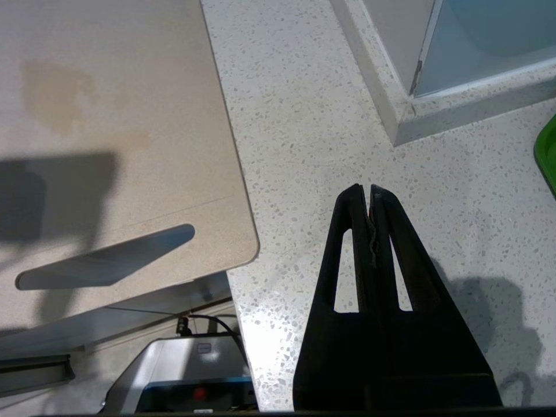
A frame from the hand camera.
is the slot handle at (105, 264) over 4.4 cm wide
no
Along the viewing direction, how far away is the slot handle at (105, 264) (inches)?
12.5 in or so.
